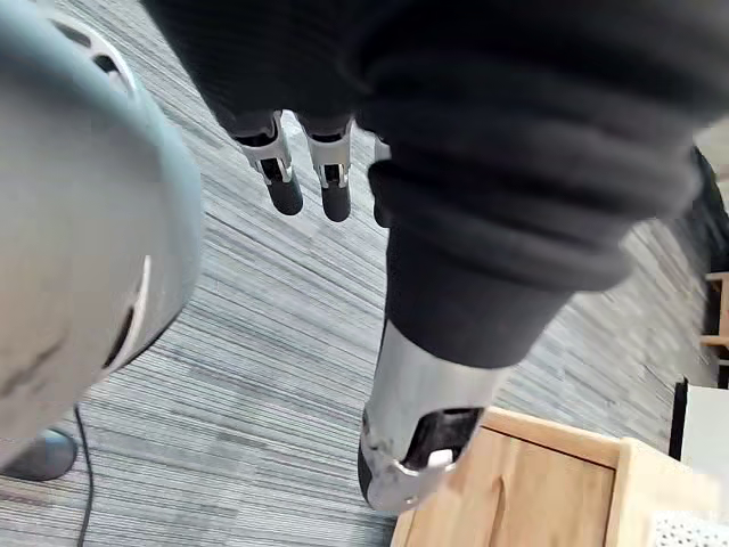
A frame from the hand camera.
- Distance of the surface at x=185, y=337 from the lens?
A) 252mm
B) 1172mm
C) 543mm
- C
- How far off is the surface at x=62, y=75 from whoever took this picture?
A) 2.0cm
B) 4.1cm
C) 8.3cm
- C
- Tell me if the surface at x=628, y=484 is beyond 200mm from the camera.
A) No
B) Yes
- B
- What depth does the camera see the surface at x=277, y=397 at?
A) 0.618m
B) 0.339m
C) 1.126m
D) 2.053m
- A
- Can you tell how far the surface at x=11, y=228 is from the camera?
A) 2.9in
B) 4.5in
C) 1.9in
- A
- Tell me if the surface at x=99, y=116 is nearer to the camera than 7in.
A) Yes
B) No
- A
